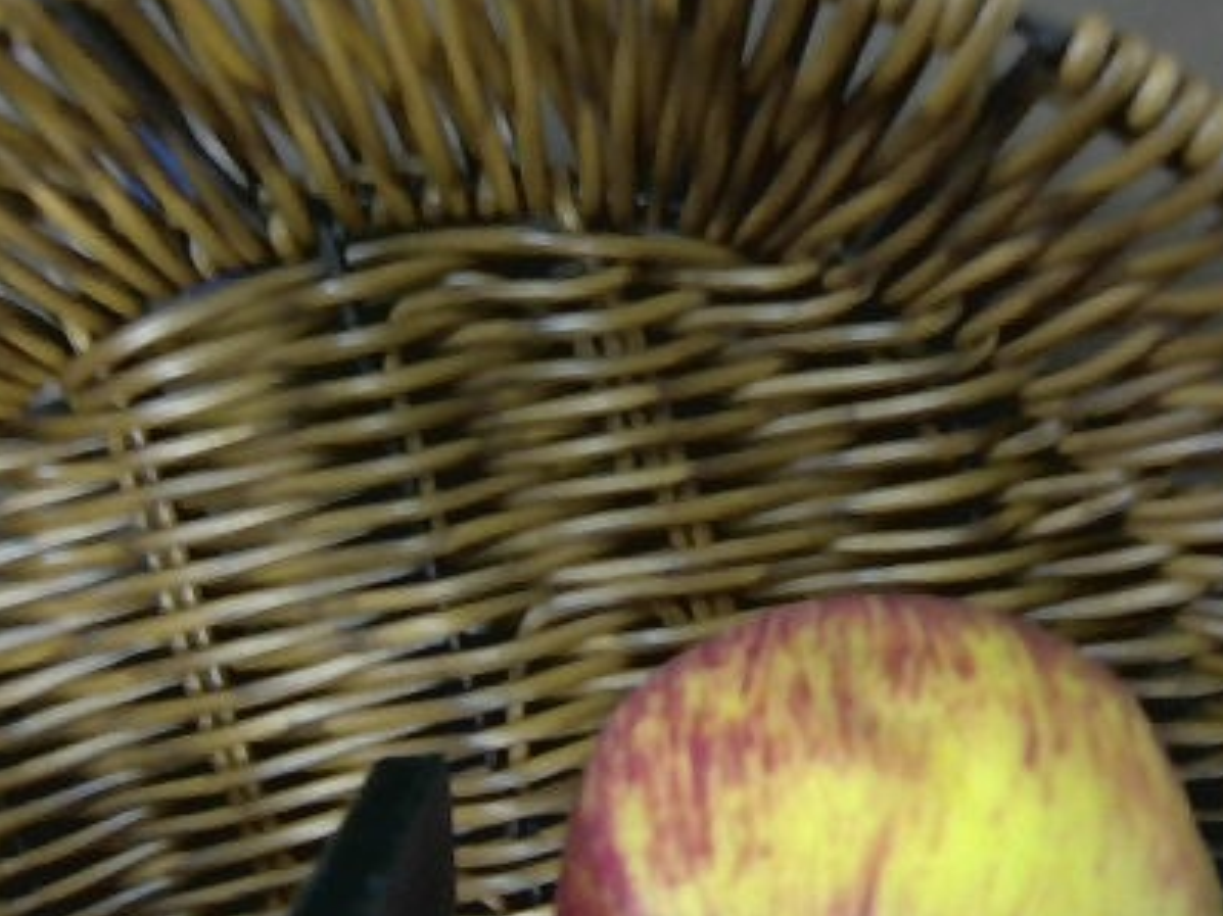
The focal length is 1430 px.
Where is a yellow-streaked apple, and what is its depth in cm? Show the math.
Pixel: (884, 834)
Edges: (571, 830), (1193, 830)
Apparent span = 1193 - 571 = 622 px
Physical span ≈ 6.4 cm
Distance from the camera = focal length × physical span / apparent span = 1430 × 6.4 / 622 = 14.7 cm
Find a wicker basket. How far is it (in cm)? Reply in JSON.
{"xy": [332, 307], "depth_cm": 17.9}
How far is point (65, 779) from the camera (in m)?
0.195
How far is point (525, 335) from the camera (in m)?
0.179
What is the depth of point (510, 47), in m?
0.160
